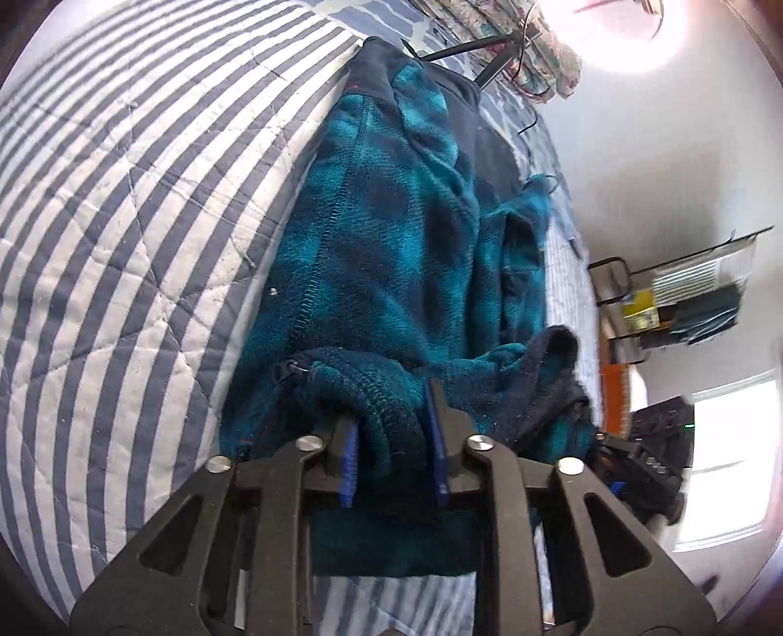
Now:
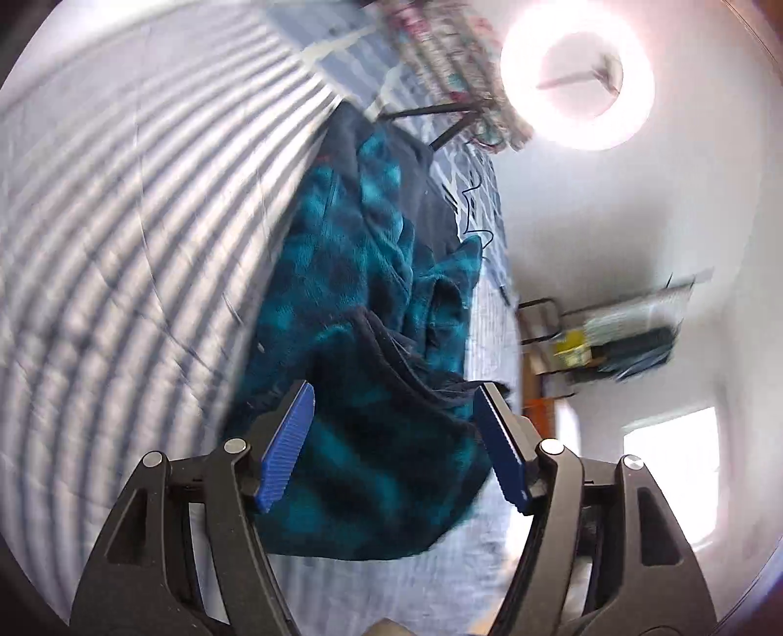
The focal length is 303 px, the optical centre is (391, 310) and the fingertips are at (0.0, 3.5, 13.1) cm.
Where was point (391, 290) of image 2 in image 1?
[454, 217]
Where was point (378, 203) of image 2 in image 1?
[424, 127]
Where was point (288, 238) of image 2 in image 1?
[314, 164]
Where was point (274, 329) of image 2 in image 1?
[294, 264]
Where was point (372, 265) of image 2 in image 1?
[425, 188]
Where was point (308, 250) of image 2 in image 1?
[339, 171]
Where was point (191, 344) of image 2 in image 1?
[187, 298]
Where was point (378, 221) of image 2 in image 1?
[426, 144]
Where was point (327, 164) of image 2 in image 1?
[356, 91]
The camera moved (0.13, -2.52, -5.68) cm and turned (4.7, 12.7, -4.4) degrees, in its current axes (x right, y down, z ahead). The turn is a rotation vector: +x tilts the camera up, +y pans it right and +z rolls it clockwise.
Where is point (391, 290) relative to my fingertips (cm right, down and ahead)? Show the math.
Same point in image 1: (454, 217)
Lens distortion: small
Without the rotation = (454, 217) rotated by (-4.7, -12.7, 4.4) degrees = (391, 248)
Shift in y = 248 − 290 = -42 px
Pixels from centre = 248 − 310 = -62 px
Depth = (focal length × move down − pixels from centre × move ahead) / shift = (303 × (-2.52) − (-62) × (-5.68)) / (-42) = (-763.56 − 352.16) / (-42) = -1115.72 / (-42) = 26.6 cm
Right of the camera = (x − centre x) × depth / focal length = (391 − 391) × 26.6 / 303 = 0.0 cm
Down from the camera = (y − centre y) × depth / focal length = (290 − 310) × 26.6 / 303 = -1.8 cm
Offset = (right, down, depth) − fingertips = (0.0, -1.8, 26.6) − (0.0, 3.5, 13.1) = (0.0, -5.3, 13.5) cm
If I closed now, would that point be between the fingertips? no
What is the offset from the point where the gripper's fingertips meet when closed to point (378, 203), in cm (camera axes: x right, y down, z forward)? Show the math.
Same point in image 1: (424, 127)
Lens distortion: too large to triangulate
Depth ≈ 27.7 cm
Right of the camera ≈ -1.3 cm
Down from the camera ≈ -10.3 cm
Offset = (right, down, depth) − fingertips = (-1.3, -10.3, 27.7) − (0.0, 3.5, 13.1) = (-1.3, -13.8, 14.6) cm
If I closed now, would that point be between the fingertips? no
